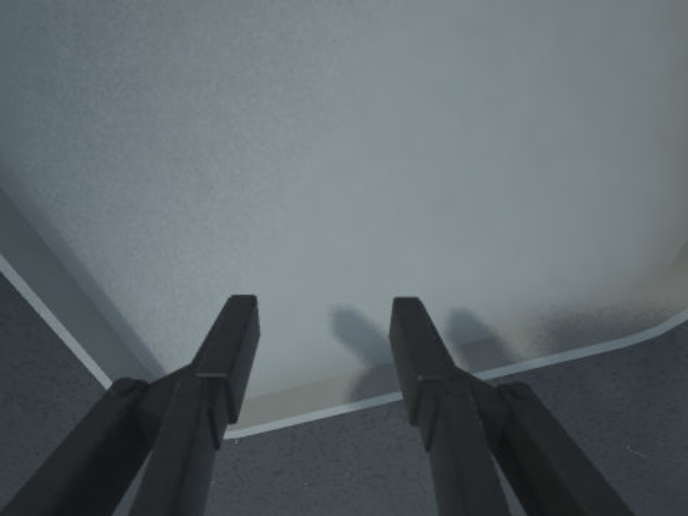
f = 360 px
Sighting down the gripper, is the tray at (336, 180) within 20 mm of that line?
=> no
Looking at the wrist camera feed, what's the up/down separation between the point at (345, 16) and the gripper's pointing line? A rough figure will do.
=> up: 87 mm
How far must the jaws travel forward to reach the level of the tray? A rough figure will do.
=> 40 mm
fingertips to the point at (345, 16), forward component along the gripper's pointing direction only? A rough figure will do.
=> 39 mm
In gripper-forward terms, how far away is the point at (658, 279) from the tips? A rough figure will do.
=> 37 mm
